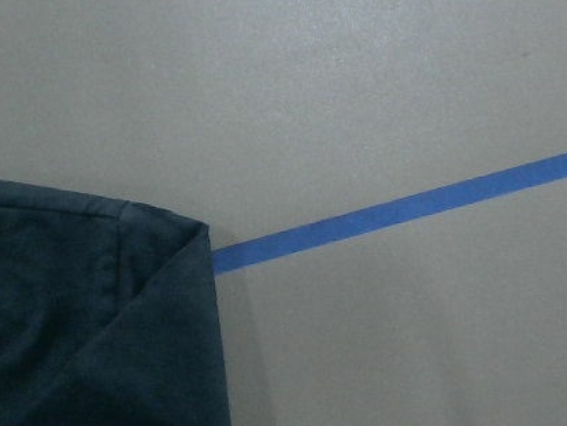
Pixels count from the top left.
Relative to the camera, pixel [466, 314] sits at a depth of 25.4 centimetres.
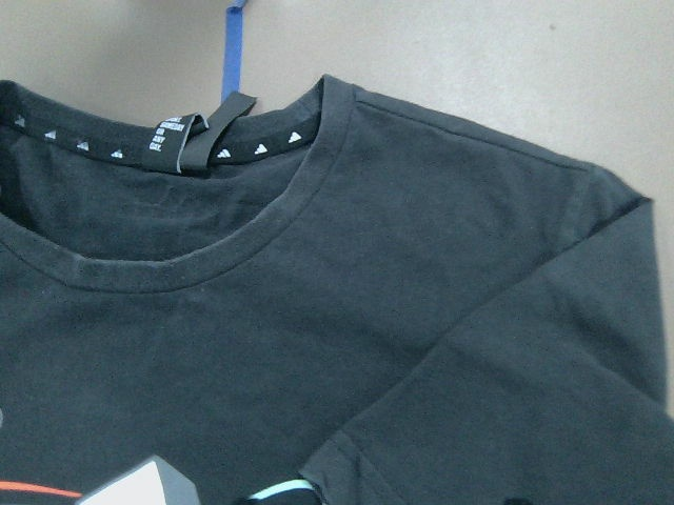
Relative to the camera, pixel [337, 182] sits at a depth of 25.2 centimetres.
